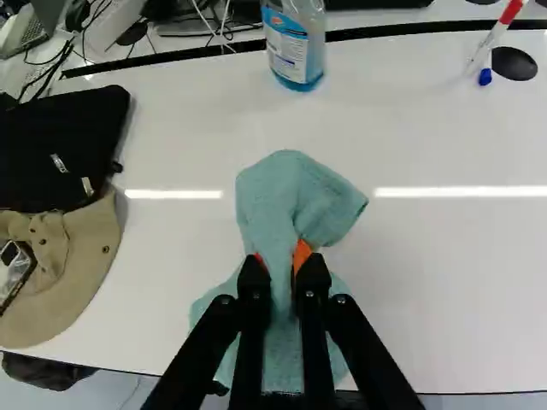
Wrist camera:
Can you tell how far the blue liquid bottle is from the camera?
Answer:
11.6 inches.
